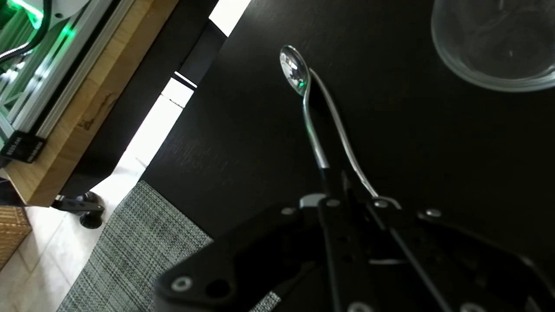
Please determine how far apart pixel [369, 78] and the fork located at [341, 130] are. 0.045 meters
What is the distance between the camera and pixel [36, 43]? 0.415 meters
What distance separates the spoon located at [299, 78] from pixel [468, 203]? 0.150 meters
